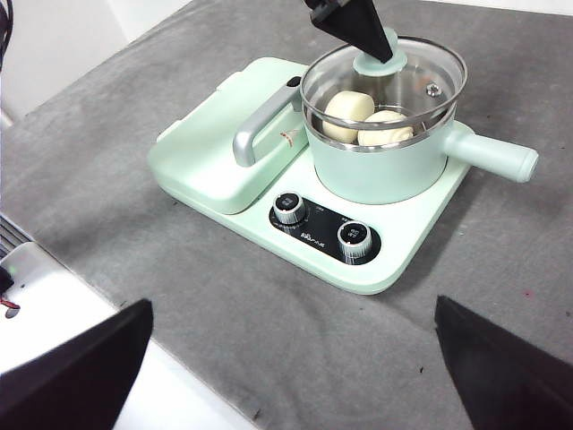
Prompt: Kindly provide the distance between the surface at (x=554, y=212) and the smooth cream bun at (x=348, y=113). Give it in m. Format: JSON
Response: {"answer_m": 0.257}

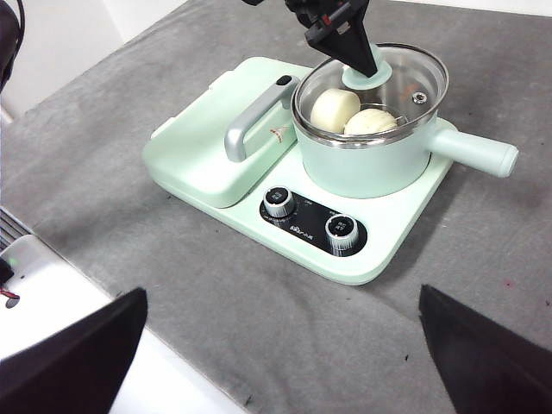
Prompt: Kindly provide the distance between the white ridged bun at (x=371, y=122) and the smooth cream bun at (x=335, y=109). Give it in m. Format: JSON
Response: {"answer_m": 0.045}

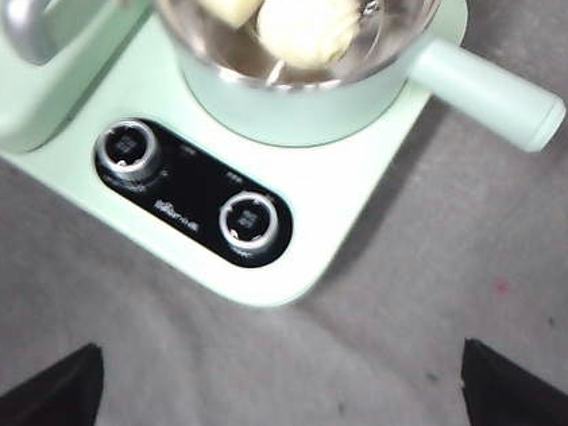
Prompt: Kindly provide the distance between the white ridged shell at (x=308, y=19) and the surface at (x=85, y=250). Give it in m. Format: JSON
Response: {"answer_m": 0.220}

